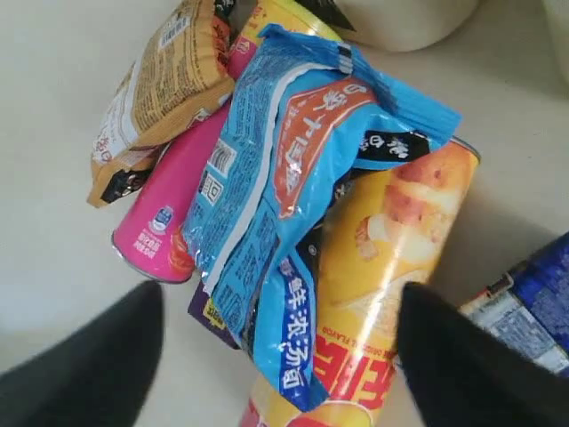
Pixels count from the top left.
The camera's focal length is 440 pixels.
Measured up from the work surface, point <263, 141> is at 0.107 metres.
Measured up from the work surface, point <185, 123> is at 0.075 metres.
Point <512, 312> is 0.049 metres above the work surface.
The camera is 0.267 metres above the work surface.
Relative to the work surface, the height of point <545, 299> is 0.049 metres.
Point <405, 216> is 0.066 metres above the work surface.
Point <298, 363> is 0.093 metres above the work surface.
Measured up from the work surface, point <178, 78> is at 0.085 metres.
